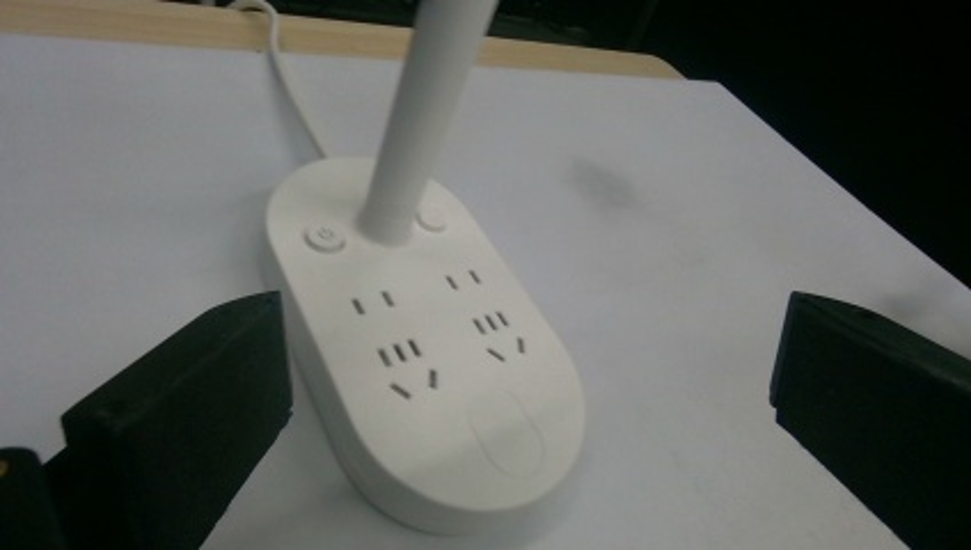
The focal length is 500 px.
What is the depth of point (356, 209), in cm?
22.3
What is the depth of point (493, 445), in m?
0.176
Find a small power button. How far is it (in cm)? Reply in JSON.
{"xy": [324, 239], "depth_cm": 20.3}
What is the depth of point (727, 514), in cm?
23.1
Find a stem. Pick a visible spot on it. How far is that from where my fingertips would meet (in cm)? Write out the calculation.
Where the fingertips would meet: pixel (528, 308), depth ≈ 11.4 cm
Stem: pixel (417, 127), depth ≈ 17.5 cm
Forward = object depth - fingertip depth = 17.5 - 11.4 = 6.1 cm
Right of the fingertips ≈ -3.4 cm
Down from the fingertips ≈ -6.0 cm
Total distance = √(forward² + right² + down²) = √(6.1² + (-3.4)² + (-6.0)²) = 9.2 cm
